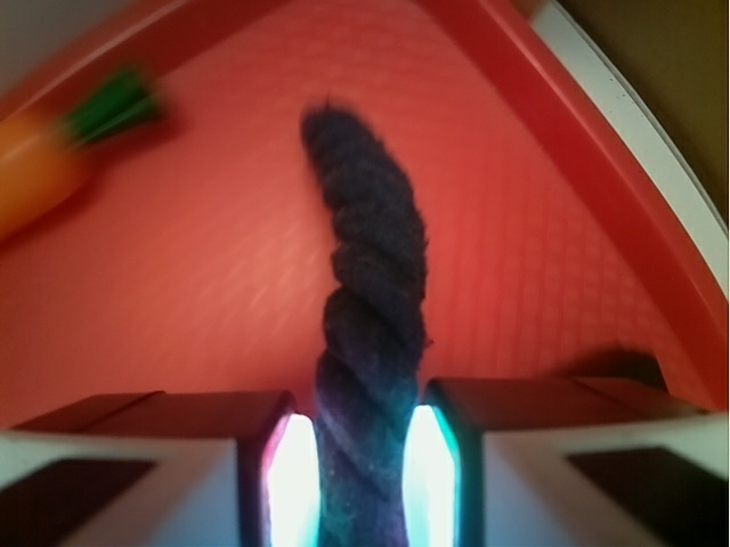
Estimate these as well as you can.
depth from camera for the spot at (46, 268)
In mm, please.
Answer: 109 millimeters
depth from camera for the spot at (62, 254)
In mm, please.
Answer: 110 millimeters
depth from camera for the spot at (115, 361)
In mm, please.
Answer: 110 millimeters
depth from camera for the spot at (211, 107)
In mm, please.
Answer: 119 millimeters
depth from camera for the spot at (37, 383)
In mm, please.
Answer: 107 millimeters
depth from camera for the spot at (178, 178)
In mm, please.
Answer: 116 millimeters
